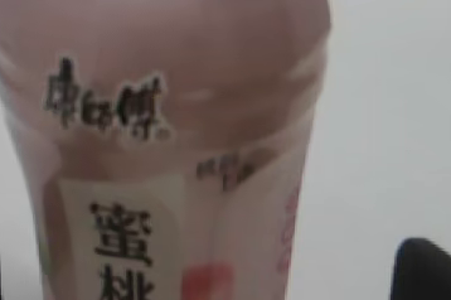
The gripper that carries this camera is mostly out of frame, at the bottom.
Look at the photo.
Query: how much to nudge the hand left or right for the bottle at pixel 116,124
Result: That's 1.3 centimetres to the left.
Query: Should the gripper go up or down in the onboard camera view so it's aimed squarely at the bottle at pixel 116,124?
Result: In the picture, up.
